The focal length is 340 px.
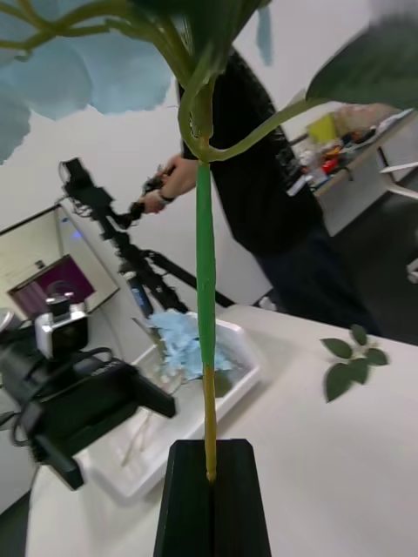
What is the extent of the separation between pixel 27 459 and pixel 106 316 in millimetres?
1026

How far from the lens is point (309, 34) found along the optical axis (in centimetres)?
240.6

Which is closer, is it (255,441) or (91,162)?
(255,441)

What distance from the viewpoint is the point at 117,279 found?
2212mm

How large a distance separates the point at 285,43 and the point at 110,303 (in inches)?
84.50

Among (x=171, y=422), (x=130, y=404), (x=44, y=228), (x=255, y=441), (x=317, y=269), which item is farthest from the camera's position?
(x=44, y=228)

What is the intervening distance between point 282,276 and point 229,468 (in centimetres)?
99.0

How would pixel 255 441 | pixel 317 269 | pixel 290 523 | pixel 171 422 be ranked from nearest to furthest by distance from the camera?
pixel 290 523
pixel 255 441
pixel 171 422
pixel 317 269

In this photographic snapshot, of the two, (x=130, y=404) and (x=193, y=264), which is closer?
(x=130, y=404)

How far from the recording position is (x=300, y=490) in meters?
0.450

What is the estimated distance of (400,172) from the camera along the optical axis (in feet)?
10.085

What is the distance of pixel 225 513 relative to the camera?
7.6 centimetres

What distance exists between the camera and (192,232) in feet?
7.926

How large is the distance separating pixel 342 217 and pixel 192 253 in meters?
1.417

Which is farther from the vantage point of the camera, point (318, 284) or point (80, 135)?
point (80, 135)

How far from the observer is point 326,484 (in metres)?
0.439

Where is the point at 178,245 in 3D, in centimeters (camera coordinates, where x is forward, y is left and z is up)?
(238.1, 18.4, 23.6)

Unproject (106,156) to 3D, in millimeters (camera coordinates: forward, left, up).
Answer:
(2053, 589, 745)

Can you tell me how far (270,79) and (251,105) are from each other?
1883mm

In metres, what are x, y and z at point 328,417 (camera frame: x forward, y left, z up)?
(0.524, -0.191, -0.212)

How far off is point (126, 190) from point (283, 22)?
5.245ft

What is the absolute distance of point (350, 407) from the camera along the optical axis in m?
0.517

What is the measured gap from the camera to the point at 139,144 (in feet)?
6.959
